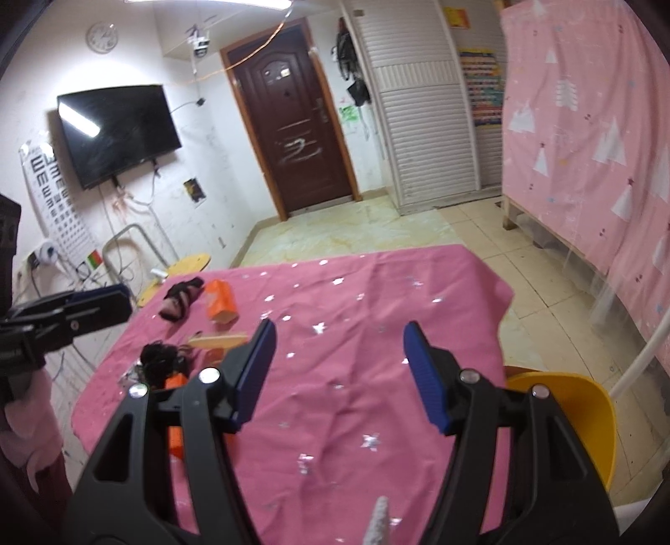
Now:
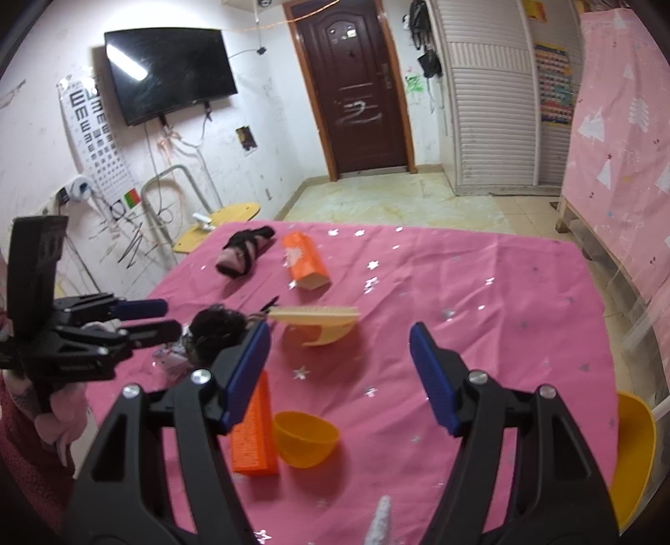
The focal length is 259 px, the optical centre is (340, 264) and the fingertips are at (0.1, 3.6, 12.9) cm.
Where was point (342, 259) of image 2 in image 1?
[249, 296]
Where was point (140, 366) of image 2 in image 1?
[112, 397]
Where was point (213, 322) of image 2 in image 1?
[152, 352]
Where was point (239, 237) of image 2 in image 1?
[175, 289]
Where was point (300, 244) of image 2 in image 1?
[217, 289]
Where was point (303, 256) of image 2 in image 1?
[217, 298]
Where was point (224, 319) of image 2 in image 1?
[161, 350]
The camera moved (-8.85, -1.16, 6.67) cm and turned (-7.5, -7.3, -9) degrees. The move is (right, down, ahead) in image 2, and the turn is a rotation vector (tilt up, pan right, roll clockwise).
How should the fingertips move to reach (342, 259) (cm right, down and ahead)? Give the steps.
In image 1: (249, 296)
Lens distortion: too large to triangulate
Depth ≈ 29.7 cm
Right of the camera = (x - centre x) * depth / focal length = (342 - 340) * 29.7 / 259 = 0.2 cm
Down from the camera = (y - centre y) * depth / focal length = (259 - 264) * 29.7 / 259 = -0.6 cm
From the fingertips = (right, down, depth) - fingertips = (0.2, -0.6, 29.7) - (0.1, 3.6, 12.9) = (0.1, -4.2, 16.8) cm
Between the fingers? no
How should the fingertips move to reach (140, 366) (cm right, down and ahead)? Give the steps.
In image 1: (112, 397)
Lens distortion: too large to triangulate
Depth ≈ 21.4 cm
Right of the camera ≈ -23.0 cm
Down from the camera ≈ 11.8 cm
From the fingertips = (right, down, depth) - fingertips = (-23.0, 11.8, 21.4) - (0.1, 3.6, 12.9) = (-23.1, 8.2, 8.5) cm
Between the fingers? no
